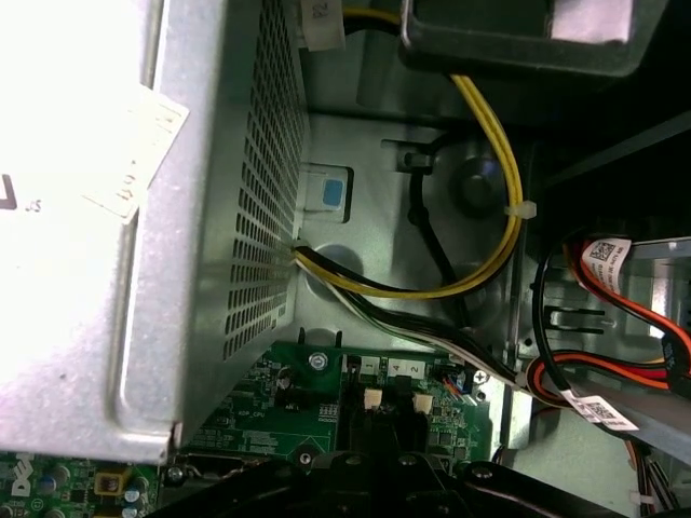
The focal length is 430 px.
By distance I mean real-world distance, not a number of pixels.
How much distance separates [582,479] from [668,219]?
149mm

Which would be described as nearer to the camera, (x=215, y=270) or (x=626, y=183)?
(x=215, y=270)

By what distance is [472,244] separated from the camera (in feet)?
0.671

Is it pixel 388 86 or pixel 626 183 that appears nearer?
pixel 626 183

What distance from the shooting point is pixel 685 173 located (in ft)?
0.390

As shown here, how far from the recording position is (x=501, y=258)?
13.9cm

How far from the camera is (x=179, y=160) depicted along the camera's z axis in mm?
49

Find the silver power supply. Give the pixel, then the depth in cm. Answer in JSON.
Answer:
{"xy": [131, 215], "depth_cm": 4.8}

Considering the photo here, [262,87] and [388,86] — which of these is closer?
[262,87]

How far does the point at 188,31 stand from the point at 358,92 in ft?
0.447

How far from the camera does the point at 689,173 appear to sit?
4.63 inches

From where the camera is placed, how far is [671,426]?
10.8 cm

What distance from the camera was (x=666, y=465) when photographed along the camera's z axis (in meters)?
0.155

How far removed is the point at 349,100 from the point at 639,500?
192 millimetres

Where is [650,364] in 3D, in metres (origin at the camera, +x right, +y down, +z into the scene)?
(0.098, 0.032, 0.136)

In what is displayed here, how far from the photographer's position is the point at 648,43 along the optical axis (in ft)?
0.174

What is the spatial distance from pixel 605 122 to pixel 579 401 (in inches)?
4.54

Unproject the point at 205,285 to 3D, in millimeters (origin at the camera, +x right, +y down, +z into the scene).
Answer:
(-17, 3, 54)
